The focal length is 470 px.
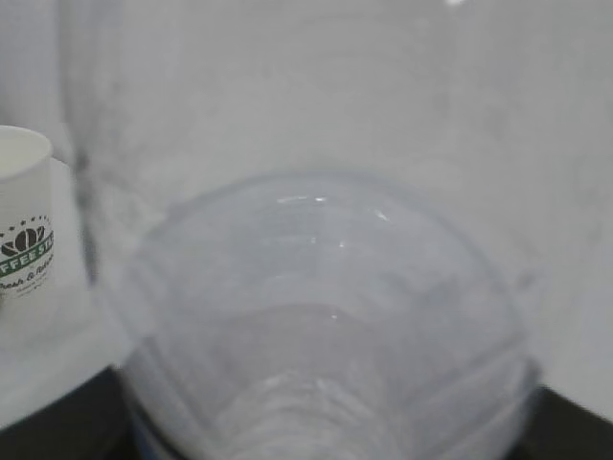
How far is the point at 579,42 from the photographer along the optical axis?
0.275 meters

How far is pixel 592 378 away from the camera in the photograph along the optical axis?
0.341m

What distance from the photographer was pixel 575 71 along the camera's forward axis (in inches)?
11.13
